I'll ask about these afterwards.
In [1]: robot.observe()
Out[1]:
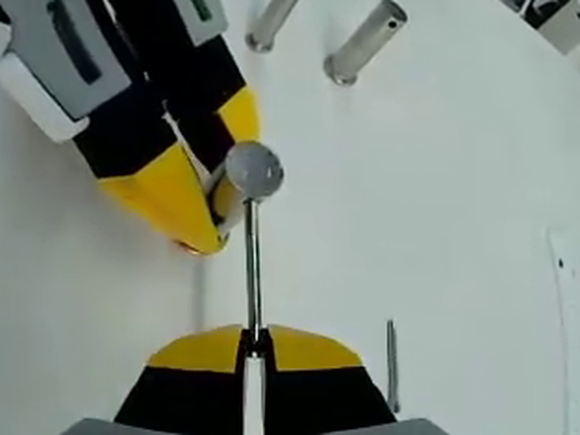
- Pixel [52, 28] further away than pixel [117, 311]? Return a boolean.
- false
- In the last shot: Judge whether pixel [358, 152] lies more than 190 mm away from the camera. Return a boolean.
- true
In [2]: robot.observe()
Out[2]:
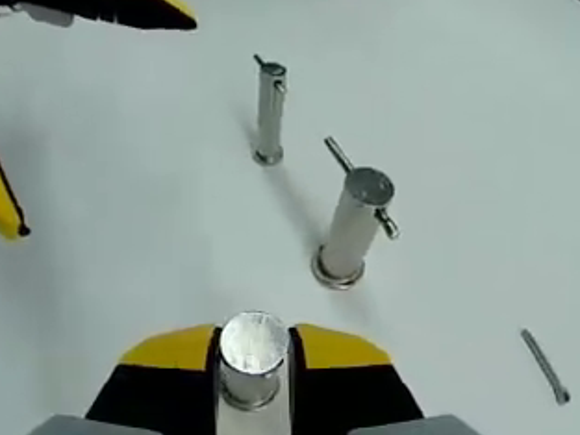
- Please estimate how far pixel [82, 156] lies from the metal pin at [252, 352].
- 184 mm
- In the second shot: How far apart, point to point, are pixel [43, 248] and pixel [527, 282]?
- 271 mm
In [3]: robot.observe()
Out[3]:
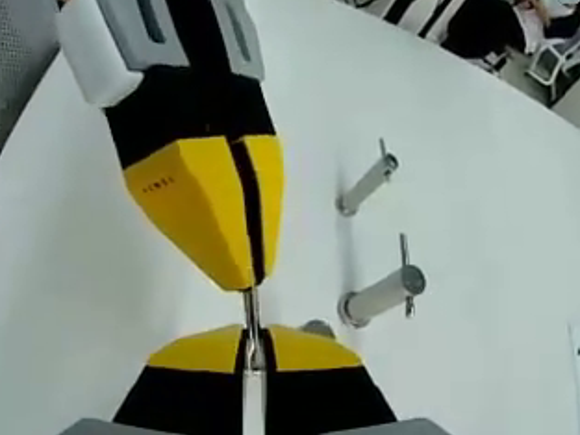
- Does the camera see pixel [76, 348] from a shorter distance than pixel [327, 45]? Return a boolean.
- true
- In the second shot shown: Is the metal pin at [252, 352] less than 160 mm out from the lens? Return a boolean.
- true
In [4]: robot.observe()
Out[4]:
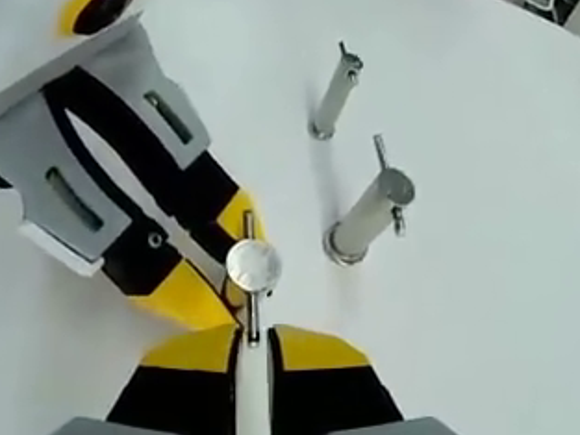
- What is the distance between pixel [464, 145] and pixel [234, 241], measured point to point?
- 227 mm
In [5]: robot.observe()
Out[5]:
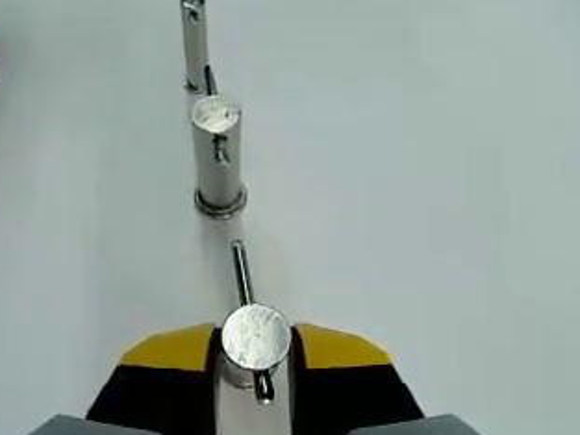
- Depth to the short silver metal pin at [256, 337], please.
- 113 mm
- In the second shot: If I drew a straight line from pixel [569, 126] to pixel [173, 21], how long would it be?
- 355 mm
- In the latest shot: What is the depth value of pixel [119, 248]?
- 177 mm
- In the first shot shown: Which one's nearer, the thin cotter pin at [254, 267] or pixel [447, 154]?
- the thin cotter pin at [254, 267]
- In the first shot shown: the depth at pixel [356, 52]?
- 229 mm
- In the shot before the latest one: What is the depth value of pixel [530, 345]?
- 223 mm
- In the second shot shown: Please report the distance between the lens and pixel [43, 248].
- 180 mm
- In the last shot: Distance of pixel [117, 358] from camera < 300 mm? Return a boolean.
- true
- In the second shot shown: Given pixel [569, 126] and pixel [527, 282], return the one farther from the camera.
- pixel [569, 126]
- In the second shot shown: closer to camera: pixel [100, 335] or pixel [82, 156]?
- pixel [100, 335]
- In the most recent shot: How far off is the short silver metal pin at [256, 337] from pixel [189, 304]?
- 67 mm
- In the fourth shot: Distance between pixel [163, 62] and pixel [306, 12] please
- 156 mm
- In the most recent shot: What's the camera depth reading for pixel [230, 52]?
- 252 mm
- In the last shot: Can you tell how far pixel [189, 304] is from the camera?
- 170 mm
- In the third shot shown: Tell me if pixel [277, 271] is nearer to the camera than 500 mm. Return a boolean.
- true
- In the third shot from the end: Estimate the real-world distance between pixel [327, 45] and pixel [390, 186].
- 188 mm
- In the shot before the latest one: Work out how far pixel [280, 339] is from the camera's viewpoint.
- 110 mm
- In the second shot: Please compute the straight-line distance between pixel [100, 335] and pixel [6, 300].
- 57 mm
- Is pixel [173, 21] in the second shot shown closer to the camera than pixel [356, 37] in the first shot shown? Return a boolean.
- true
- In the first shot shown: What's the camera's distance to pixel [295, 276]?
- 188 mm
